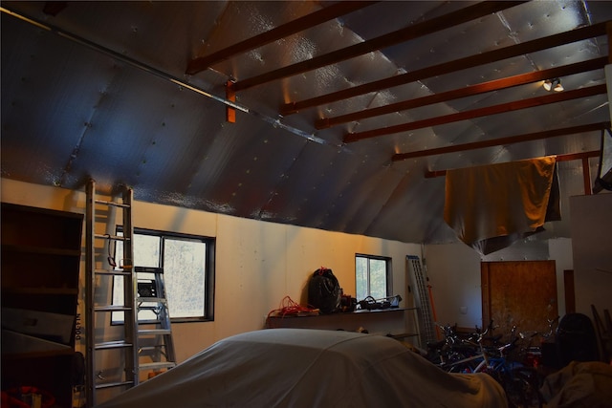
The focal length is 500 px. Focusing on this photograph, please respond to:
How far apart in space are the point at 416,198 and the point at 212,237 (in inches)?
153

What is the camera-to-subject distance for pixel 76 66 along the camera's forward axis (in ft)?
11.7

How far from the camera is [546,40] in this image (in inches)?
141

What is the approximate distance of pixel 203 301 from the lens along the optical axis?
213 inches

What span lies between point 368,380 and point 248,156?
3.46m

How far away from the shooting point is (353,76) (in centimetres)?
517

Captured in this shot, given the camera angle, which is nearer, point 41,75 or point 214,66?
point 41,75

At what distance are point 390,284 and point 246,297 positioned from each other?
11.7 feet

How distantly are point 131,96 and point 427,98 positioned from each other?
259 centimetres

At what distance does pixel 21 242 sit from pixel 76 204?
2.76 feet

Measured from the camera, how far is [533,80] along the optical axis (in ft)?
13.6

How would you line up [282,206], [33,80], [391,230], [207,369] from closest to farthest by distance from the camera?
[207,369] < [33,80] < [282,206] < [391,230]

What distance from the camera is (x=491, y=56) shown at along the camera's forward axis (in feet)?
12.2

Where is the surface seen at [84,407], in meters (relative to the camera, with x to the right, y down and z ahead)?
(-1.75, 1.61, 3.98)

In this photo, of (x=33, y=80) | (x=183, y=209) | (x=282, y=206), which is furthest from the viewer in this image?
(x=282, y=206)

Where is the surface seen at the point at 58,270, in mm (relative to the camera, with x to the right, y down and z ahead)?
(-1753, 475, 3564)

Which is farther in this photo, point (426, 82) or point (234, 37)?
point (426, 82)

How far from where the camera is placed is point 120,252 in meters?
4.67

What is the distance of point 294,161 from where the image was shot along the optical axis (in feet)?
18.9

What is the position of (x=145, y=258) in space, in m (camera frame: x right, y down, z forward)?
(-1.57, 0.53, 4.92)

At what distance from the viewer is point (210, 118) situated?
15.2 feet

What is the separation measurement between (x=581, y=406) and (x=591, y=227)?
2588 mm

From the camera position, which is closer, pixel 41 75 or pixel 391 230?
pixel 41 75
